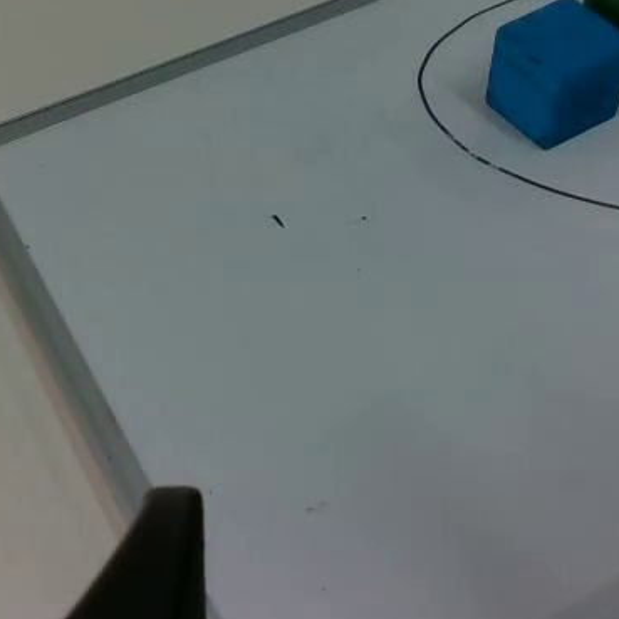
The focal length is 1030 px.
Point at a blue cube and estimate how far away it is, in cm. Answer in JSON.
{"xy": [561, 61], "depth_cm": 51.3}
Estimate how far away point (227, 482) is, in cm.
43.1
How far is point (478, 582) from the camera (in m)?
0.40
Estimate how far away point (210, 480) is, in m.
0.43
